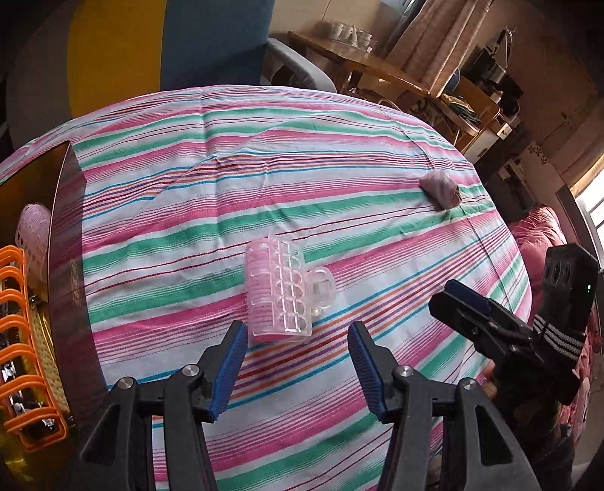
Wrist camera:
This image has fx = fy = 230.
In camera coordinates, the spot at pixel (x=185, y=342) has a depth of 13.1 centimeters.
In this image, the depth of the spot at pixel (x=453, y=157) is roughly 40.6 centimeters.
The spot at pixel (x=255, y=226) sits 18.6 centimeters from the camera.
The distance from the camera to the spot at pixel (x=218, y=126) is 23.0 centimeters.
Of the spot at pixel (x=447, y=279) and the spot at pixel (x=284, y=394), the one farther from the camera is the spot at pixel (x=447, y=279).
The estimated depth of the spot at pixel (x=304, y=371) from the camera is 14.4 centimeters.
